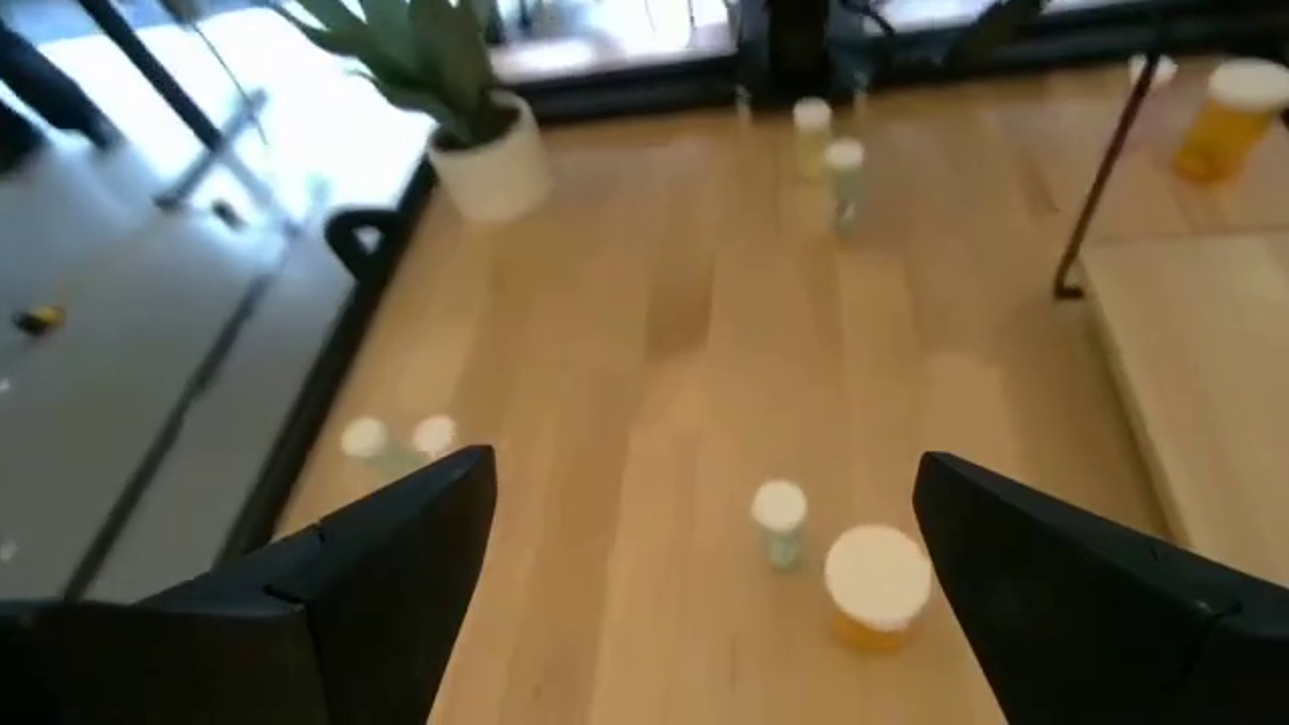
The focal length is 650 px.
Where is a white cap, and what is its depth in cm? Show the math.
Pixel: (879, 564)
Edge pixels: (848, 616), (907, 537)
Apparent size = sqrt((907 - 848)^2 + (616 - 537)^2) = 99 px
Physical size ≈ 4.6 cm
Distance from the camera = focal length * physical size / apparent size = 650 * 4.6 / 99 = 30.2 cm
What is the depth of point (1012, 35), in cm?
57.6
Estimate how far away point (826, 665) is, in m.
0.33
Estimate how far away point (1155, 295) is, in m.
0.37
